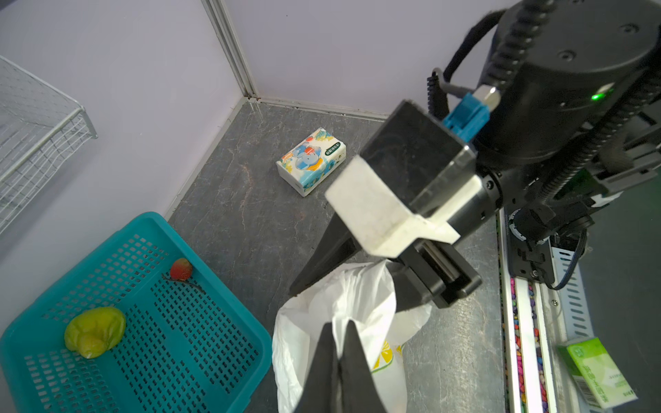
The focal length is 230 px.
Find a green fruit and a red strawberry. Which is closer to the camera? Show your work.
Green fruit: pixel (95, 330), depth ≈ 37.6 cm
Red strawberry: pixel (181, 268), depth ≈ 44.5 cm
Depths: 37.6 < 44.5
Closer to the camera: green fruit
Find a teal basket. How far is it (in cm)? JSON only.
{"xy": [229, 322], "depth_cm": 42.7}
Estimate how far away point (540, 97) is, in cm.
10.5
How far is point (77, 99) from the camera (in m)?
0.379
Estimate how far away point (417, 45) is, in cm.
53.3
